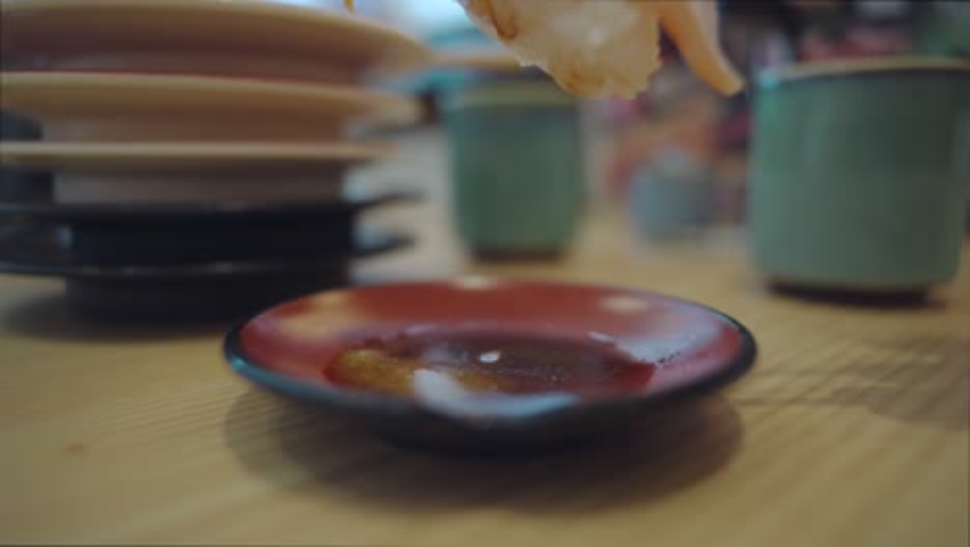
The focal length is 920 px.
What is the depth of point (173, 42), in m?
0.23
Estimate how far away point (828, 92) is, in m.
0.27
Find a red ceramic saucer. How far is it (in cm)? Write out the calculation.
Location: (492, 357)
Endpoints: (226, 353), (753, 357)
Apparent size = √((753 - 226)² + (357 - 353)²) = 527 px
Physical size ≈ 11.0 cm
Depth = focal length × physical size / apparent size = 920 × 11.0 / 527 = 19.2 cm
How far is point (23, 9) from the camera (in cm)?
22.1
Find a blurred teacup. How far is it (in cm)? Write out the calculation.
Location: (515, 166)
Endpoints: (502, 77), (527, 255)
Apparent size = √((527 - 502)² + (255 - 77)²) = 180 px
Physical size ≈ 7.5 cm
Depth = focal length × physical size / apparent size = 920 × 7.5 / 180 = 38.3 cm
